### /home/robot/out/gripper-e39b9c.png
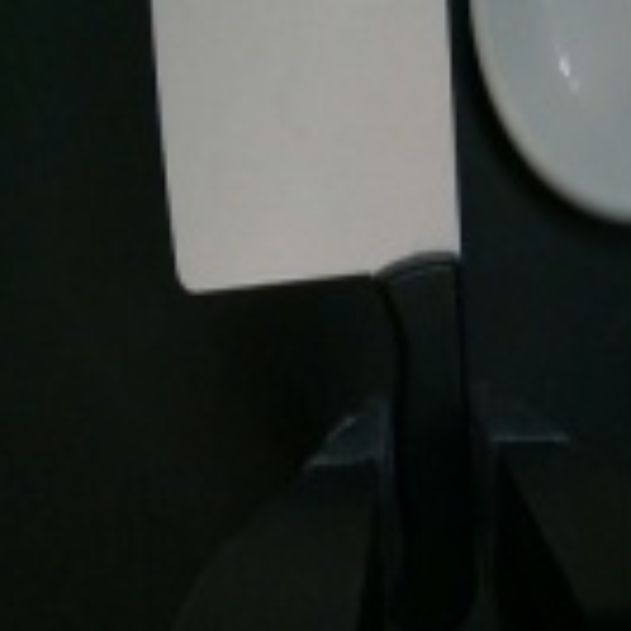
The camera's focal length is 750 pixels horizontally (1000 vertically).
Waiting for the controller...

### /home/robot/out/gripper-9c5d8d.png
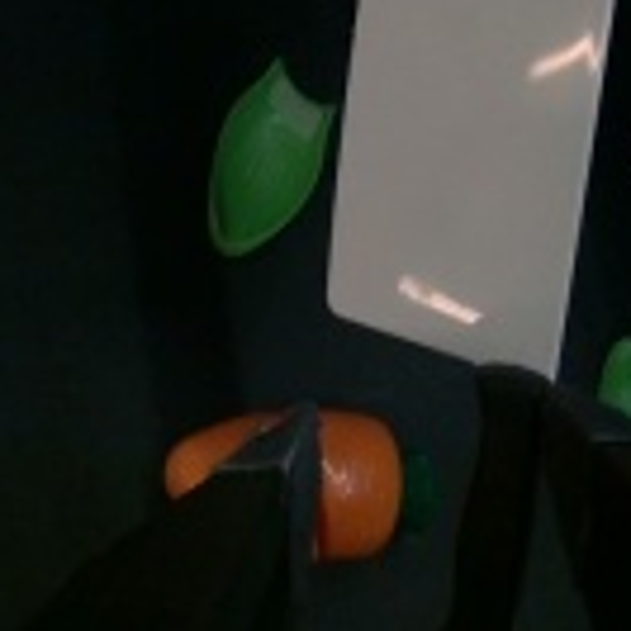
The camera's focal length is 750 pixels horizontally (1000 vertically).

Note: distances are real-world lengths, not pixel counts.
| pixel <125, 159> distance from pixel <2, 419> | 7.5 cm. |
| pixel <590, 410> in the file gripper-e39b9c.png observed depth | 20.7 cm. |
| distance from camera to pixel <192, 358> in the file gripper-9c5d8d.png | 25.1 cm. |
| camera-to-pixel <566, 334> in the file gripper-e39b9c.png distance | 20.9 cm. |
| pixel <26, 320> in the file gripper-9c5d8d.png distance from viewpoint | 24.4 cm. |
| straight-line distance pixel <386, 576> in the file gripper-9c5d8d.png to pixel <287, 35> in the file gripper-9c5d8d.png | 15.2 cm. |
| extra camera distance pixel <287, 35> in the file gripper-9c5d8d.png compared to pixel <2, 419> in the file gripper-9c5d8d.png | 4.7 cm. |
